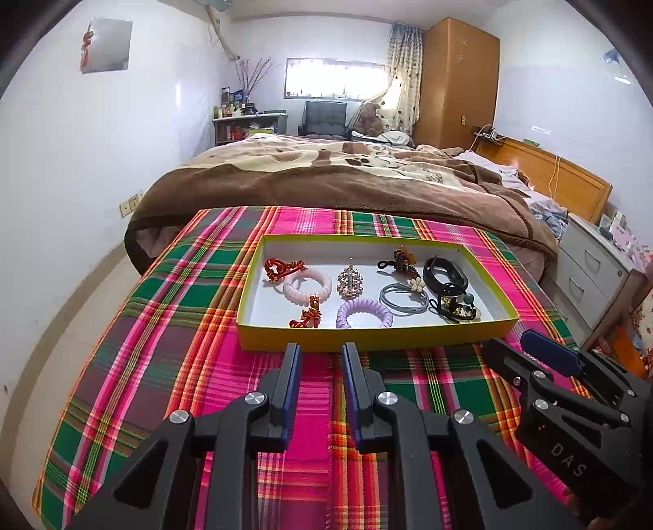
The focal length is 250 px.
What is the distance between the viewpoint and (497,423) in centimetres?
15.1

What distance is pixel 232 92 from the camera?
2118mm

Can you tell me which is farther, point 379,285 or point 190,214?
point 190,214

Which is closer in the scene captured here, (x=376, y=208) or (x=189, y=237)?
(x=189, y=237)

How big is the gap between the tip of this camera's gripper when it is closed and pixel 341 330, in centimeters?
5.9

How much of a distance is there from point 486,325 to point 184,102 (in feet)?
7.990

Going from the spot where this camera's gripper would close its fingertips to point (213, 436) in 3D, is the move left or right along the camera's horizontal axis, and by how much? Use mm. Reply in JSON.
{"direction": "left", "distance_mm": 34}

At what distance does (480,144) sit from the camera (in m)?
1.721

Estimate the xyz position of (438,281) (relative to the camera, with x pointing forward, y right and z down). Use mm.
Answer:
(272, 134, -4)

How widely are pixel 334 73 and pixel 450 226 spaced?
2878 millimetres

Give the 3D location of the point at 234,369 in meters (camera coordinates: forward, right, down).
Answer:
(0.189, -0.074, 0.069)

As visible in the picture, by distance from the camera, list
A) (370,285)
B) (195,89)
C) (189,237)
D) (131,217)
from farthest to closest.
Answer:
(195,89) → (131,217) → (189,237) → (370,285)

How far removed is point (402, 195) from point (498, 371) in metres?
0.740

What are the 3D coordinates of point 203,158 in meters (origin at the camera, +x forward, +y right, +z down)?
(0.850, -0.496, -0.520)

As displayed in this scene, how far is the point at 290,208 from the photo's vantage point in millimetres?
440

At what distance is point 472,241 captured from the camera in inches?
15.78

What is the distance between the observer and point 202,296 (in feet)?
0.829

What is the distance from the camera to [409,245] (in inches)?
12.53

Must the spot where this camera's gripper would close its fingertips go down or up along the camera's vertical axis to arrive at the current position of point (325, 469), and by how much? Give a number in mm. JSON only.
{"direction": "down", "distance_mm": 87}

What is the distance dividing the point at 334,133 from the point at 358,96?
0.666 m

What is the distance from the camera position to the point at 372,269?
0.308m

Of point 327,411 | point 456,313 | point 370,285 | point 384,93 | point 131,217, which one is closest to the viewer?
point 327,411

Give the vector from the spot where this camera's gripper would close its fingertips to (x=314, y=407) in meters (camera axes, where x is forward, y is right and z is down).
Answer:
(0.040, -0.006, 0.056)

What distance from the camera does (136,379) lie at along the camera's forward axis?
16.2 cm

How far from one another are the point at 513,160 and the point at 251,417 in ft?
7.198

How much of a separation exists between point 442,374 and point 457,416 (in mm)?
150

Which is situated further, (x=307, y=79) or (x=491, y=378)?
(x=307, y=79)
